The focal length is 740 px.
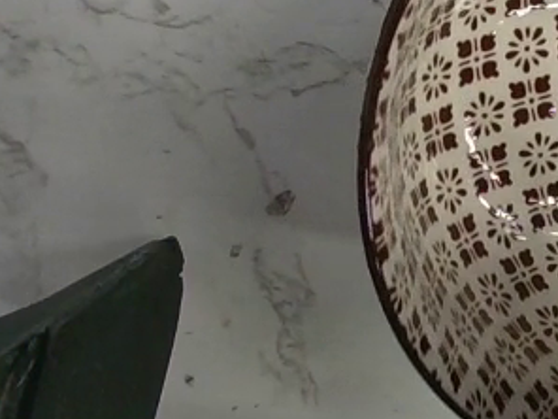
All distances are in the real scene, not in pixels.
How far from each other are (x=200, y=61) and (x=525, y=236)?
7.8 cm

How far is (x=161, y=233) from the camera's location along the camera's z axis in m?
0.16

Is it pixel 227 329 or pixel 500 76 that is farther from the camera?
pixel 227 329

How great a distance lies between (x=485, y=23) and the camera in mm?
144

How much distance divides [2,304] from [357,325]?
0.07m

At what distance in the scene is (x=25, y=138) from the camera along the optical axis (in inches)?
6.10

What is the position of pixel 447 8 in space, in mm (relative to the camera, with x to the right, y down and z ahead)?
(32, -39, 137)

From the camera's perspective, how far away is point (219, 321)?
0.17 m

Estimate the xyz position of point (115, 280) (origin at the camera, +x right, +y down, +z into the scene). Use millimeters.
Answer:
(-25, 11, 123)

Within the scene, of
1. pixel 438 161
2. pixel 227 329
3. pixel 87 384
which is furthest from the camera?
pixel 227 329

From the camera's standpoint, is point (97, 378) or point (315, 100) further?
point (315, 100)

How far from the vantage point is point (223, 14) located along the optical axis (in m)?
0.15

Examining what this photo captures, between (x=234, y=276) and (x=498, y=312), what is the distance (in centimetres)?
5.9

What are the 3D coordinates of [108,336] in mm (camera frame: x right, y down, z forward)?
(-25, 19, 118)

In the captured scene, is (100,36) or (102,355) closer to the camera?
(102,355)

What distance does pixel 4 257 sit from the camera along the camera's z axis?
160 mm

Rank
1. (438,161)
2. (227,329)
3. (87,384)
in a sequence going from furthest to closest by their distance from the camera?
(227,329) → (438,161) → (87,384)

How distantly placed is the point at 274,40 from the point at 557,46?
6.0 centimetres

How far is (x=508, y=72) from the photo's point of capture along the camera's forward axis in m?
0.15

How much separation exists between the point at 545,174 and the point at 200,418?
0.10 meters

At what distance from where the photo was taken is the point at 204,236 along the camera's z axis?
0.539ft

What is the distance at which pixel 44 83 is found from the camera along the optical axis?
15.3 cm
